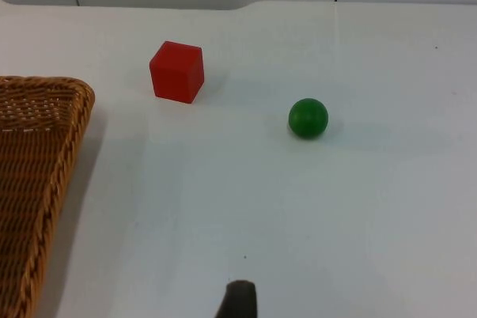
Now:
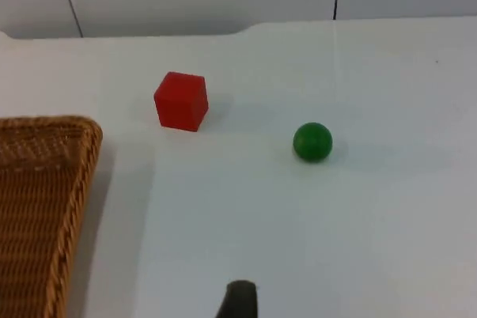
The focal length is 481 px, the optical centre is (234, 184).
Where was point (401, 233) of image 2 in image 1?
[391, 211]
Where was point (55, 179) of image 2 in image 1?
[44, 141]
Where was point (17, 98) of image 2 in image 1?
[10, 61]
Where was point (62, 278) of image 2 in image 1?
[46, 234]
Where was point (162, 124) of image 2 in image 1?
[156, 94]
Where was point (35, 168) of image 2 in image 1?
[24, 130]
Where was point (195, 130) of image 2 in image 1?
[190, 102]
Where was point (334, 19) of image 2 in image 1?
[335, 1]
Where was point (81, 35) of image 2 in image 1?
[78, 3]
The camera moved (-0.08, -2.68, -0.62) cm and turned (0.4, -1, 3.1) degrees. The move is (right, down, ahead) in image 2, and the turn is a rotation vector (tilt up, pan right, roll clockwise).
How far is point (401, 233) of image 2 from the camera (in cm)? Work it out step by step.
In image 1: (391, 211)
Lens distortion: small
With the camera's turn undone = (391, 211) rotated by (-0.4, 1, -3.1) degrees = (402, 206)
Disparity in y = 206 − 233 = -27 px
Pixels from centre = 206 − 184 = 22 px
Depth = (focal length × move down − pixels from centre × move ahead) / disparity = (481 × (-2.68) − 22 × (-0.62)) / (-27) = (-1289.08 − (-13.64)) / (-27) = -1275.44 / (-27) = 47.2 cm
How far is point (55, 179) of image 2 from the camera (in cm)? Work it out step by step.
In image 1: (44, 141)
Lens distortion: small
With the camera's turn undone = (44, 141) rotated by (-0.4, 1, -3.1) degrees = (52, 155)
Disparity in y = 155 − 179 = -24 px
Pixels from centre = 155 − 184 = -29 px
Depth = (focal length × move down − pixels from centre × move ahead) / disparity = (481 × (-2.68) − (-29) × (-0.62)) / (-24) = (-1289.08 − 17.98) / (-24) = -1307.06 / (-24) = 54.5 cm
